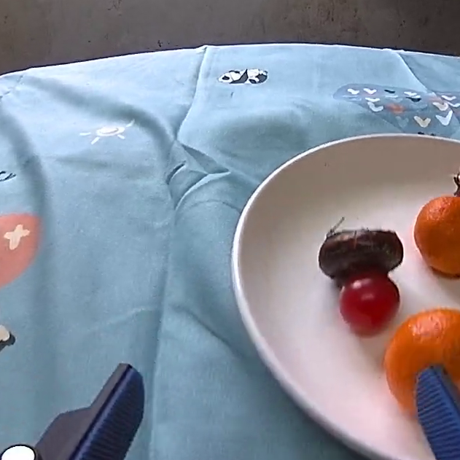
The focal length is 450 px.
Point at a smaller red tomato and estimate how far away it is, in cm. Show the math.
Location: (369, 299)
Edge pixels: (346, 321), (394, 283)
Size in pixels = √((394 − 346)² + (321 − 283)²) = 61 px
Actual size ≈ 2.9 cm
Depth = focal length × actual size ÷ size in pixels = 450 × 2.9 ÷ 61 = 21.4 cm
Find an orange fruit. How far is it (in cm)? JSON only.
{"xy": [450, 227], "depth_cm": 23.3}
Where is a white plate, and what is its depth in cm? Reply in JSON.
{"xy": [372, 181], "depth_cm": 29.8}
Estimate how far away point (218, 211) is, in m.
0.270
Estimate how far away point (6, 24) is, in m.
0.813
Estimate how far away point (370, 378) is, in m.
0.199
